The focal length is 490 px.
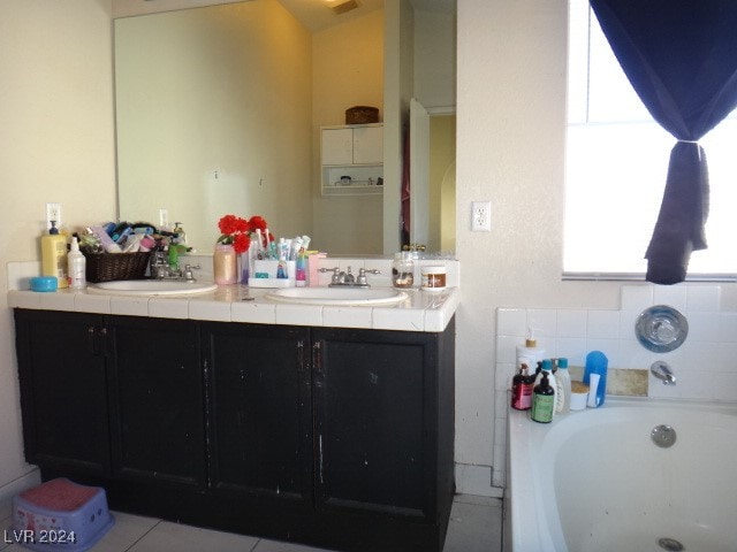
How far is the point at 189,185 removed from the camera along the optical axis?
229cm

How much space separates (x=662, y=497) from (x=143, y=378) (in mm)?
1766

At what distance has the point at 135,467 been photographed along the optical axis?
1.73 metres

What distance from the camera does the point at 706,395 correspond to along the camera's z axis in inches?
68.3

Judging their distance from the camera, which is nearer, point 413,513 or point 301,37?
point 413,513

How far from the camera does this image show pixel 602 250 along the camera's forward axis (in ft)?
6.17

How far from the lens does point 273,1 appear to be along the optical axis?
2143mm

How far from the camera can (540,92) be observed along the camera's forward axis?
70.0 inches

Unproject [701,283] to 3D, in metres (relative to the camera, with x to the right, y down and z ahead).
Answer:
(1.17, 0.03, 1.72)

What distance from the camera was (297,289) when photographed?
1840 millimetres

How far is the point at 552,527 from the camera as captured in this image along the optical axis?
101cm

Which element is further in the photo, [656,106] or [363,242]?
[363,242]

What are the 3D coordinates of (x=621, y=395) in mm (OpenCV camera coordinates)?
(916, 432, 1774)

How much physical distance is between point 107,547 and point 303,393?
850 mm

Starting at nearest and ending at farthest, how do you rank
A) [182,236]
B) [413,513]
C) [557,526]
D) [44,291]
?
1. [557,526]
2. [413,513]
3. [44,291]
4. [182,236]

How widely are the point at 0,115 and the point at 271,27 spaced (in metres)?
1.11

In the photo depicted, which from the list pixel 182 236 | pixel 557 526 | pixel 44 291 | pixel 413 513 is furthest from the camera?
pixel 182 236

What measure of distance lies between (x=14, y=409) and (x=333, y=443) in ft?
4.28

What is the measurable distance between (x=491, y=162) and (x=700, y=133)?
2.19 feet

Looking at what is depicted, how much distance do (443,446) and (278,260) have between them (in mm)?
919

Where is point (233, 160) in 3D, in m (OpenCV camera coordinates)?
(-0.63, -0.54, 2.29)

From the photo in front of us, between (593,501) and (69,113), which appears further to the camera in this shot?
(69,113)

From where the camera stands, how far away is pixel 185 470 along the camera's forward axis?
5.46 feet
